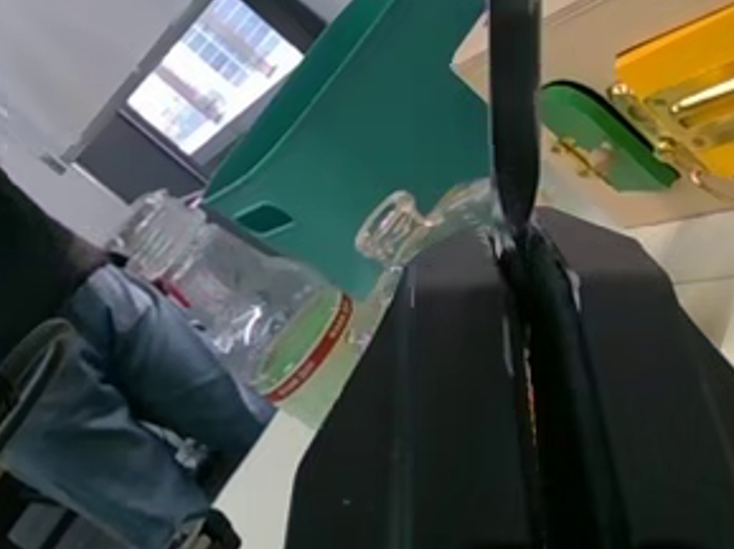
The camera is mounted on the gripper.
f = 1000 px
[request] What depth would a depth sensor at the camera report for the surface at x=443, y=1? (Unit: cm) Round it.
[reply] 70 centimeters.
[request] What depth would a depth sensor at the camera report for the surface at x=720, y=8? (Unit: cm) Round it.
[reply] 36 centimeters.
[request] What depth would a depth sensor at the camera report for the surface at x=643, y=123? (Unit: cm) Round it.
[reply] 44 centimeters.
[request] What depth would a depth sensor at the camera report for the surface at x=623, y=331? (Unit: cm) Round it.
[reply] 7 centimeters.
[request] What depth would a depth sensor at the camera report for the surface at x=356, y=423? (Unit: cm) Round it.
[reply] 7 centimeters.
